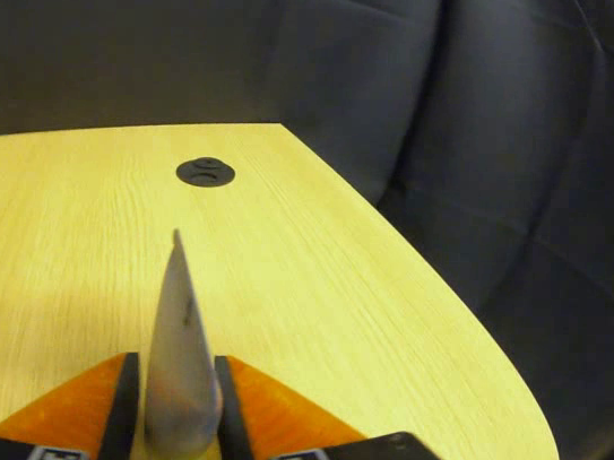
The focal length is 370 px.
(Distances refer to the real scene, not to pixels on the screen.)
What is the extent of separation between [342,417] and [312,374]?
33 millimetres

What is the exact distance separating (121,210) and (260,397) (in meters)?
0.21

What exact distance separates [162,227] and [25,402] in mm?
172

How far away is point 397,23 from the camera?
444mm

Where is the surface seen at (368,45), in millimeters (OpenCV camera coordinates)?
(109, -282, 450)

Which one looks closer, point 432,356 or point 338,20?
point 432,356

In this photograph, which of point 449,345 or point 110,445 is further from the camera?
point 449,345

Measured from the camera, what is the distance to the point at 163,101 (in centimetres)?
38.2

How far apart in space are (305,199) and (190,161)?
0.410 ft

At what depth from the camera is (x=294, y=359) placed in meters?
0.19

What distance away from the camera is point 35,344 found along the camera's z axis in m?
0.14

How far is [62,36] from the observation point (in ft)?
0.85

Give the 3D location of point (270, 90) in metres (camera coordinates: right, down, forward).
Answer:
(-0.037, -0.203, 0.442)

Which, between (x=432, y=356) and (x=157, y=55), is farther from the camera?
(x=157, y=55)

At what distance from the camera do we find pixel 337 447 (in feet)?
0.26

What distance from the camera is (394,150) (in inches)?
24.08

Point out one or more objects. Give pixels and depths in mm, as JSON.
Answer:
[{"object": "green cap", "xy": [182, 459], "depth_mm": 100}]

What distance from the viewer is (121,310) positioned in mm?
181
